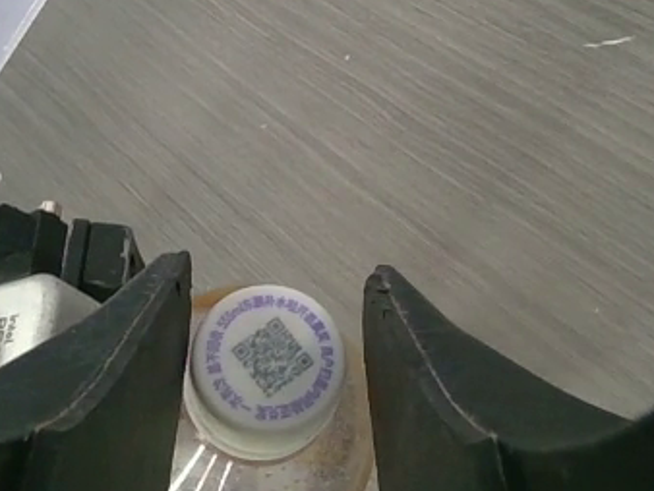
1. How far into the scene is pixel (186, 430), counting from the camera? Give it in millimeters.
about 157 millimeters
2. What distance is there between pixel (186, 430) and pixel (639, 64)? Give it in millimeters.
about 341 millimeters
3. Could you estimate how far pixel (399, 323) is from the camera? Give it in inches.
about 4.3 inches
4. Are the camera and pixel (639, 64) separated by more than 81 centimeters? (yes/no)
no
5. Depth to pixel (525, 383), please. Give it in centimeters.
about 8.9 centimeters
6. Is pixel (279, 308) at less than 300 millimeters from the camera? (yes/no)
yes
